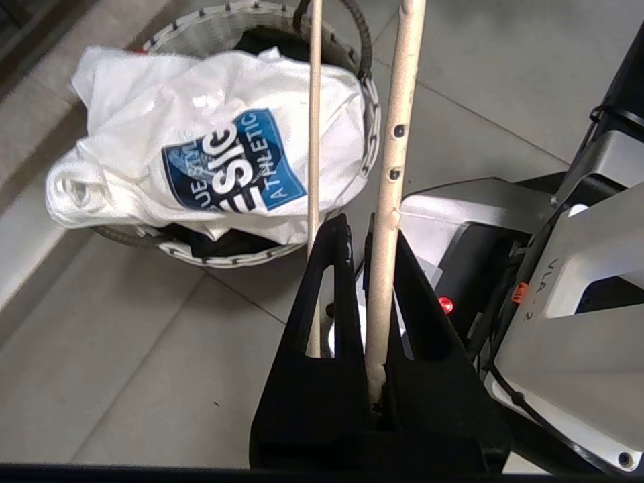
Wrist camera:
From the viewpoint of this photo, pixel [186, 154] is 20 inches away.
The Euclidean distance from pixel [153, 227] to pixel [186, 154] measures 4 inches.
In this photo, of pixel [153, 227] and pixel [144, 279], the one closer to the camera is pixel [153, 227].
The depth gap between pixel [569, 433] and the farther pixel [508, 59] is 23 inches.
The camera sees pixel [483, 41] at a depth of 40 inches.
